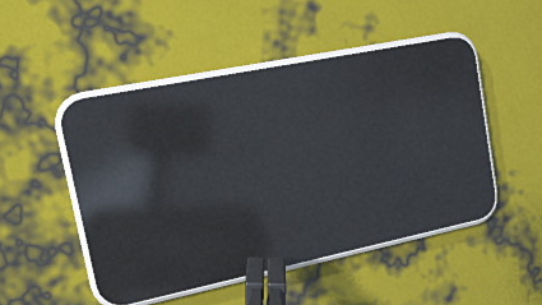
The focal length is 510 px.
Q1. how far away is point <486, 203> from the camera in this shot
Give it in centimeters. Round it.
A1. about 18 centimeters

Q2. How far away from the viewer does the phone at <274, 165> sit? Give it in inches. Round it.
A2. about 6 inches

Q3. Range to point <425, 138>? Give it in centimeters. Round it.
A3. about 17 centimeters

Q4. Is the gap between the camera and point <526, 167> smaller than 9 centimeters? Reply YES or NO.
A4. NO

